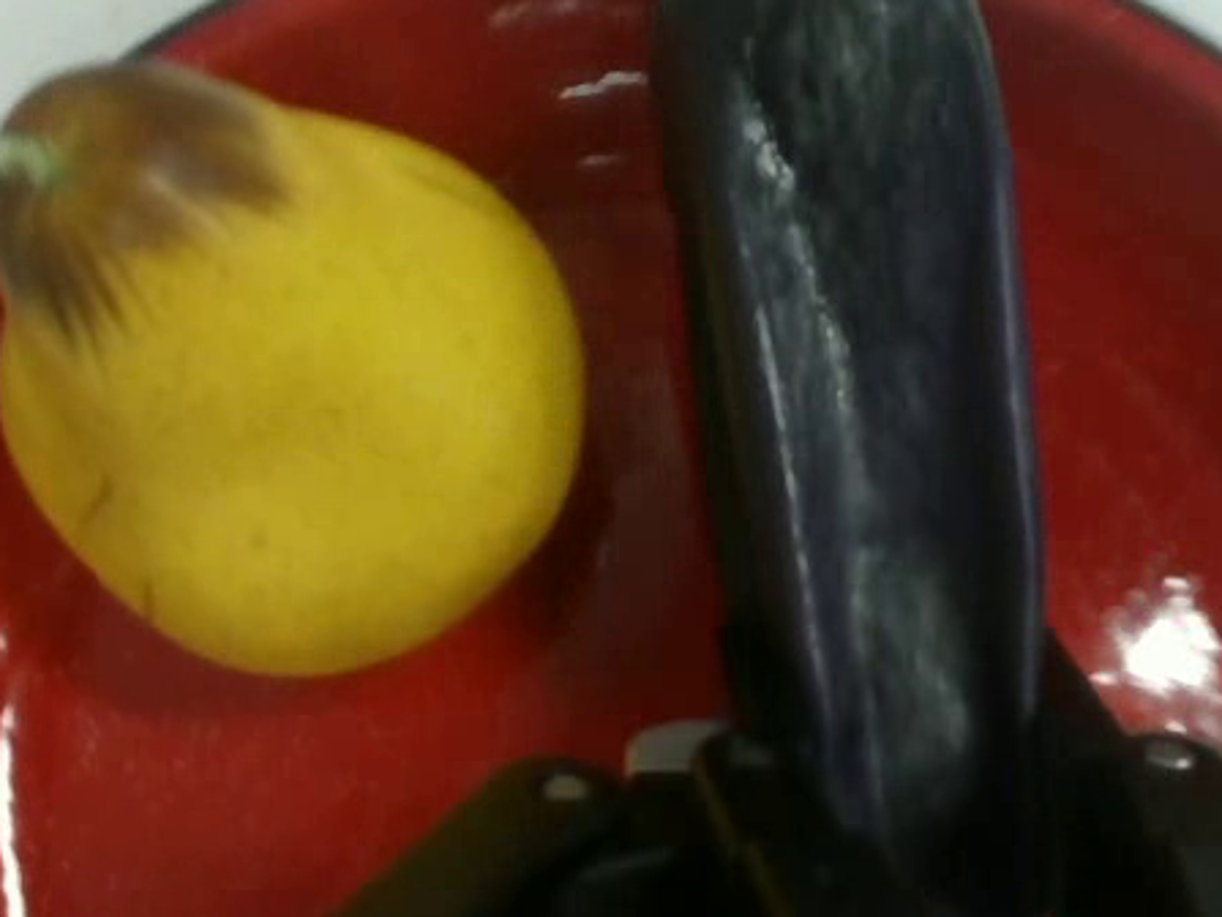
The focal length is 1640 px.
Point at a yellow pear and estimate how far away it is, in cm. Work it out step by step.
Position in the image: (279, 413)
Opposite edges: (23, 99), (494, 591)
Apparent size = √((494 − 23)² + (591 − 99)²) = 681 px
Actual size ≈ 8.4 cm
Depth = focal length × actual size ÷ apparent size = 1640 × 8.4 ÷ 681 = 20.2 cm
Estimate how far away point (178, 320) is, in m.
0.185
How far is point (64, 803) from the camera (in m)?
0.242
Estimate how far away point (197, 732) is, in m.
0.244
